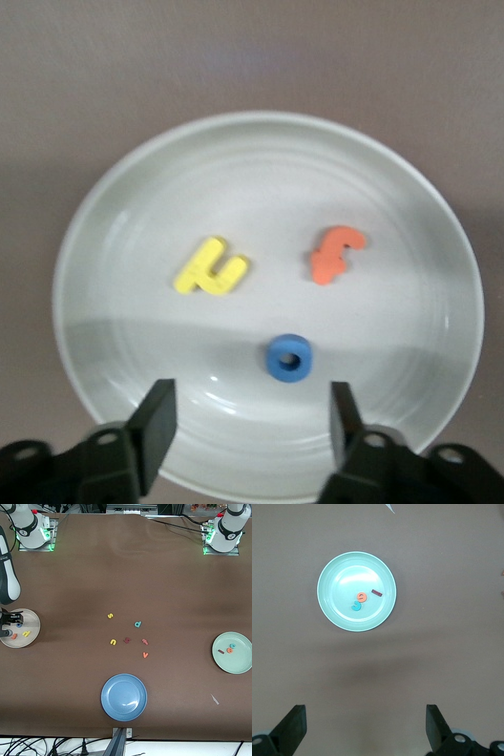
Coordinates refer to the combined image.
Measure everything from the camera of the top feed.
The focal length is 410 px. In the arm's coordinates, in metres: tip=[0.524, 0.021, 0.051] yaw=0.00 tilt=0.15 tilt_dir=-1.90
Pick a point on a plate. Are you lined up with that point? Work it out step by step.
Plate: pixel (112, 226)
Where the gripper would land: (264, 344)
Error right in the picture ≈ -0.068 m
Error up in the picture ≈ 0.065 m
Picture right, in the arm's axes = (cos(yaw), sin(yaw)) = (cos(0.00), sin(0.00)) = (1.000, 0.000)
Picture up, in the arm's axes = (-sin(yaw), cos(yaw)) = (0.000, 1.000)
Move = error right × picture right + error up × picture up = -0.068 × (1.000, 0.000) + 0.065 × (0.000, 1.000) = (-0.068, 0.065) m
Goal = tip + move = (0.524, 0.021) + (-0.068, 0.065) = (0.456, 0.086) m
Length of the move = √((-0.068)² + 0.065²) = 0.094 m
Lined up (within 0.02 m)? 0.094 ≥ 0.02, so no
